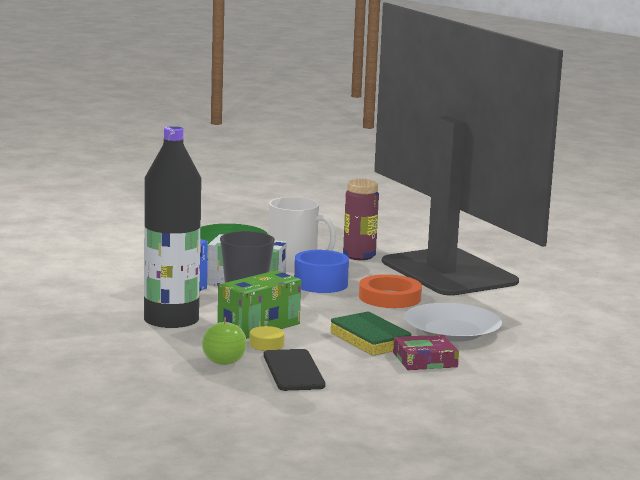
Quick one: depth of the bottle at (172, 236) in m?
2.36
how far apart the bottle at (172, 236) and the box at (425, 352)
Answer in m.
0.43
How far is the spot at pixel (368, 341) from the mug at (297, 226) in m?
0.41
camera to the box at (425, 352) distance pls
Answer in m.
2.27
I'm trying to tell which is farther from the camera, the mug at (297, 226) or the spot at pixel (145, 94).
spot at pixel (145, 94)
What distance separates the spot at pixel (453, 164) from the camera in m?
2.64
How far off is the spot at pixel (444, 22) from whoever took this picture in m?
2.65
